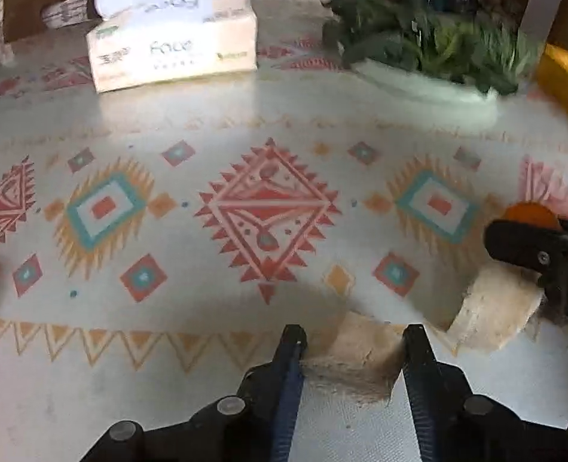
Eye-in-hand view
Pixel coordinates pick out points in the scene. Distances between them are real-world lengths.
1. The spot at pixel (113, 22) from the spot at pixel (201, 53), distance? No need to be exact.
0.08 m
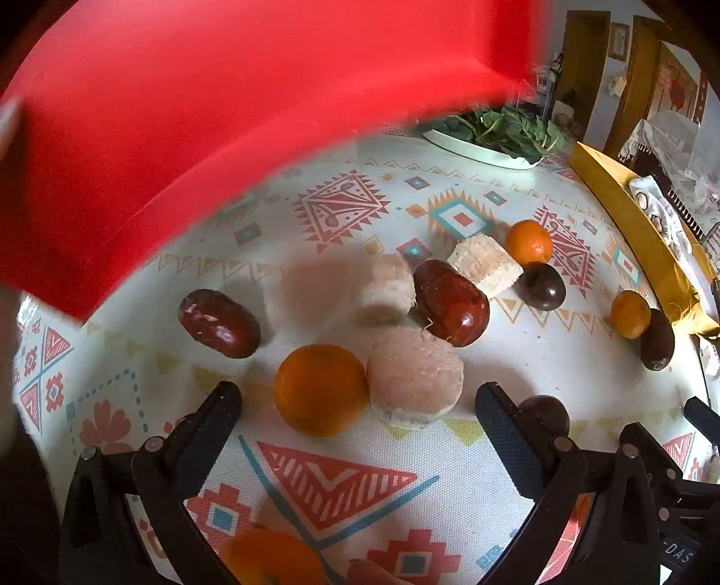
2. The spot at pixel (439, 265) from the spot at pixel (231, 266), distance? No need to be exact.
0.12 m
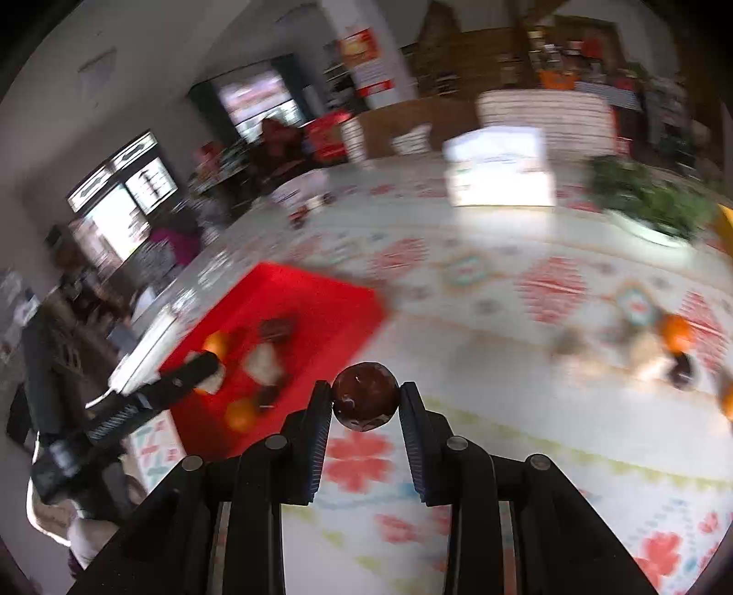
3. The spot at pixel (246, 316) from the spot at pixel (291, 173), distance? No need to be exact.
3.22 m
